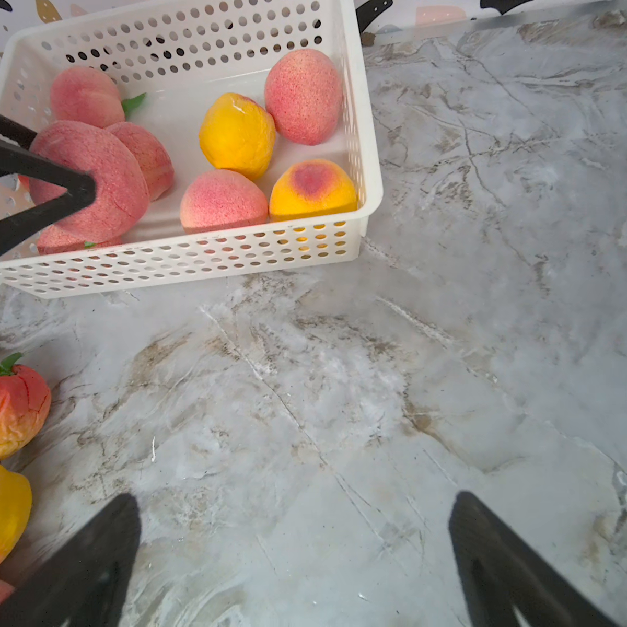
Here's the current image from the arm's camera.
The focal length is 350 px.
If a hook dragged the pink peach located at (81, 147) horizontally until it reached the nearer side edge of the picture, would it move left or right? Left
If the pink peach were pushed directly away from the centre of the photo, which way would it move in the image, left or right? Left
